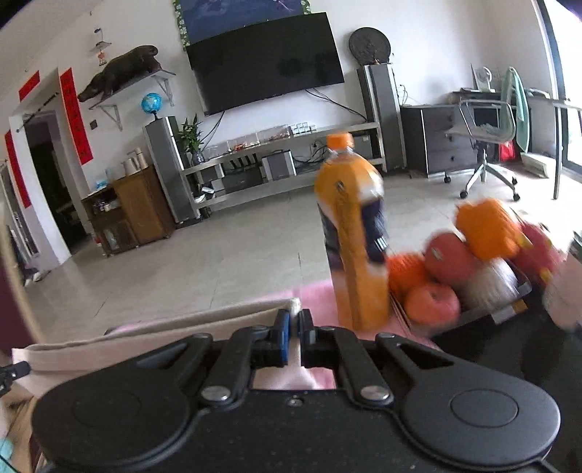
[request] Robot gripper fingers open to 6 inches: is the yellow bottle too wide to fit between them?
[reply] nope
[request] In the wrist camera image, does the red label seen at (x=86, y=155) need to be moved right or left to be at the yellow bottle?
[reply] right
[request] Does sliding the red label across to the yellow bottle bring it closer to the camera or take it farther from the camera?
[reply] closer
